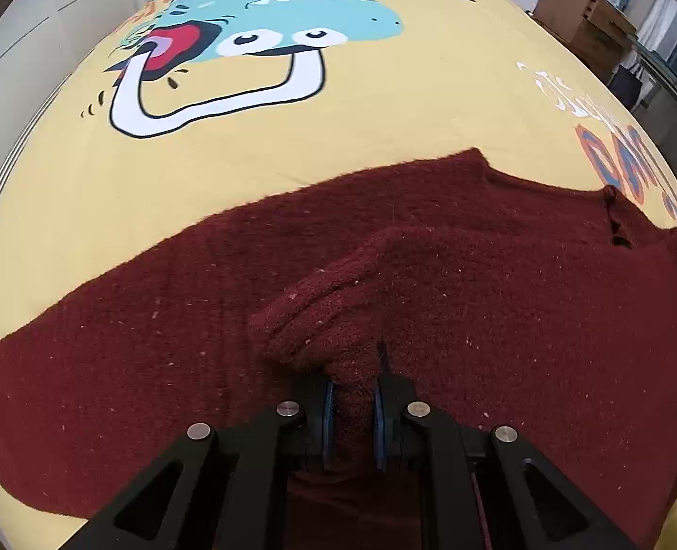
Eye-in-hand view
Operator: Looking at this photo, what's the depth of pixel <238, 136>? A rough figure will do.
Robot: 8 inches
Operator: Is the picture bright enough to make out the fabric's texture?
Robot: Yes, the lighting is good enough to see the fuzzy weave and small specks of lint on the fabric.
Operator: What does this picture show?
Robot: A black two-jaw gripper is pinching a fold of a dark red knitted garment that lies on a yellow cloth with cartoon prints.
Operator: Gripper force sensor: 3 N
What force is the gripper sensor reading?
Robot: 3 N
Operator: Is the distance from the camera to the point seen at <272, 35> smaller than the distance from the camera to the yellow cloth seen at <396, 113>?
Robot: No
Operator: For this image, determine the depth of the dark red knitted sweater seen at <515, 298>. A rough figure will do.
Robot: 6 inches
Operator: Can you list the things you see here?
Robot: I can see a dark red knitted garment, a yellow printed cloth, black gripper jaws and a brown cardboard box in the background.
